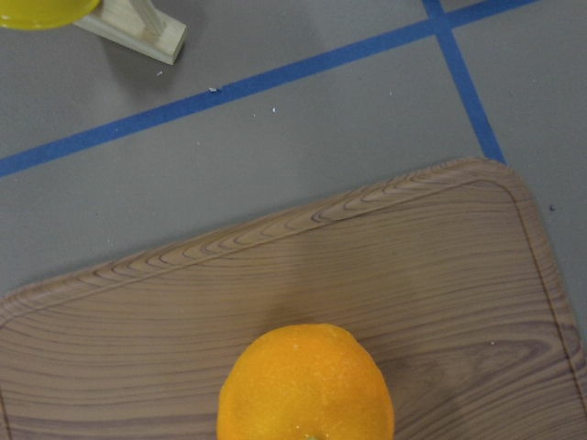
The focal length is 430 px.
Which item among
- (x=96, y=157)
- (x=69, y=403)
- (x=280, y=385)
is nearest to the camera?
(x=280, y=385)

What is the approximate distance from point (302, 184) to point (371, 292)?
2.66 inches

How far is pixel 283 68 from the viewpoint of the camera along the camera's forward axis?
0.773ft

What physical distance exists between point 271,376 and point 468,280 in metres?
0.116

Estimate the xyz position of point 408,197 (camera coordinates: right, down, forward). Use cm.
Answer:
(5.9, -1.3, 21.9)

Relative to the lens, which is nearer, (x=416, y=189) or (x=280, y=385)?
(x=280, y=385)

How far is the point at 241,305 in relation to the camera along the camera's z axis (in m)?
0.208

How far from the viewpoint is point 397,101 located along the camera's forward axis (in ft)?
0.774

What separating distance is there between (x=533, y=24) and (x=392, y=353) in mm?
202

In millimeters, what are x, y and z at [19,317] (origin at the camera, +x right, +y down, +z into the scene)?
(-134, 47, 207)

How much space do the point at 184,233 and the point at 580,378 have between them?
21.7 cm

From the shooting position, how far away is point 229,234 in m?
0.213

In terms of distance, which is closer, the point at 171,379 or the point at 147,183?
the point at 171,379

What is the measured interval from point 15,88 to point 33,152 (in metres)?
0.037

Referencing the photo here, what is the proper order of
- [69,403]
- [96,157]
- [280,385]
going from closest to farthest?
[280,385] → [69,403] → [96,157]

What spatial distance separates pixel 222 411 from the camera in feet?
0.542

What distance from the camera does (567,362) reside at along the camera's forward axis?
0.709ft

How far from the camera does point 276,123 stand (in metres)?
0.233

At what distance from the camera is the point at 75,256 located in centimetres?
22.4

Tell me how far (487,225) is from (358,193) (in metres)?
0.069

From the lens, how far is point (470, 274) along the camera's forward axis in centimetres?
21.6

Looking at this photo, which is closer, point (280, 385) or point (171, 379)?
point (280, 385)

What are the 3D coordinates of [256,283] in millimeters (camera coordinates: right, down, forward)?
(-18, 30, 209)
